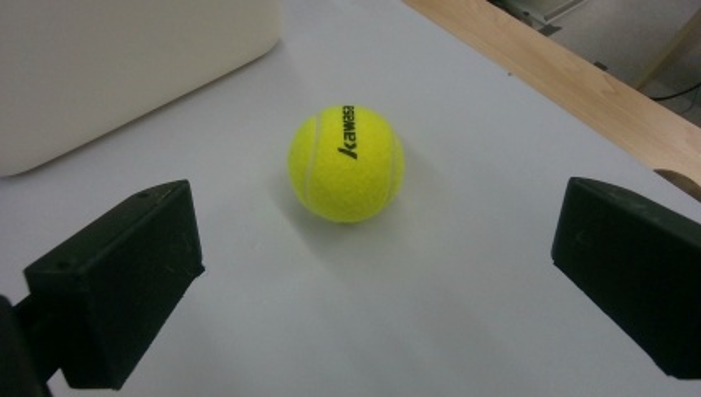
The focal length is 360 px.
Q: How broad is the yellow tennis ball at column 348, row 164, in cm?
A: 6.2 cm
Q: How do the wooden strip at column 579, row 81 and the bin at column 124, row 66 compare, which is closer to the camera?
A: the bin
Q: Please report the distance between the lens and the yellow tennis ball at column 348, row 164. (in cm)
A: 17.9 cm
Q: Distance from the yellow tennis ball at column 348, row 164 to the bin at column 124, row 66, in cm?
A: 16.1 cm
